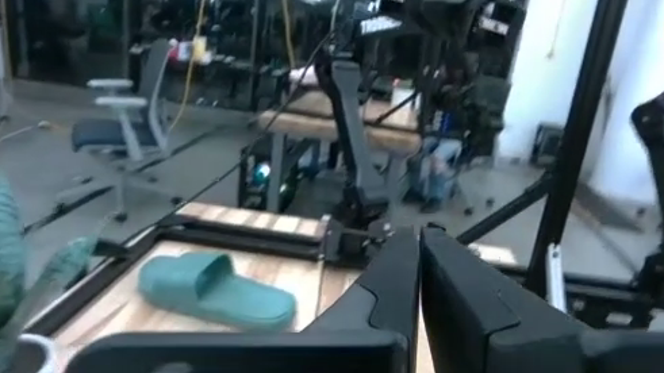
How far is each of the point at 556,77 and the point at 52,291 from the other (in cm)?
508.8

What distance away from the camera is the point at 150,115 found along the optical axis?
2664 millimetres

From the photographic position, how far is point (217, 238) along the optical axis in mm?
872

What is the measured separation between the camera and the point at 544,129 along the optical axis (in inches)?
186.29

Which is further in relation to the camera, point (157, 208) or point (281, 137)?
point (157, 208)

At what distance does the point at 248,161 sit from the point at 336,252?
6.622ft

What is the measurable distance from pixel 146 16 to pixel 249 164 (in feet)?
9.526

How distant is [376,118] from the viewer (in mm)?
2234

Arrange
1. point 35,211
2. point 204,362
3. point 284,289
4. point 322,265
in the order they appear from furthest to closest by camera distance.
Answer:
point 35,211 → point 322,265 → point 284,289 → point 204,362

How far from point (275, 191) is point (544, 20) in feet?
12.646

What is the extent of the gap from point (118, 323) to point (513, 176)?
4515 mm

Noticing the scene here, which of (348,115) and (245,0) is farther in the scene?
(245,0)

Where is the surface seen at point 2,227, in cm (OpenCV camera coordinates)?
(-32.6, 4.0, 46.8)

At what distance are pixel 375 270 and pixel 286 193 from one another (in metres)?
2.503

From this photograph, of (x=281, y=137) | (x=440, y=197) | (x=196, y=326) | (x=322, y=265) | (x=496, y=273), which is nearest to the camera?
(x=496, y=273)

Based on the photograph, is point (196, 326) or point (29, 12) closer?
point (196, 326)

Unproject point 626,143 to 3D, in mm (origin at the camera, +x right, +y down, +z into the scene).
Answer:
(2871, -412, 3979)

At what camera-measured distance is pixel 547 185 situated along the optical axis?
2.459 feet

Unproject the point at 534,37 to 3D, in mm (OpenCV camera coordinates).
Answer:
(2205, -1627, 4506)

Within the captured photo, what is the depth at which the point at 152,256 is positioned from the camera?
80.5 centimetres

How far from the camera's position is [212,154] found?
13.109 ft

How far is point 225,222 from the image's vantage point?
37.64 inches

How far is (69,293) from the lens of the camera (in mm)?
664
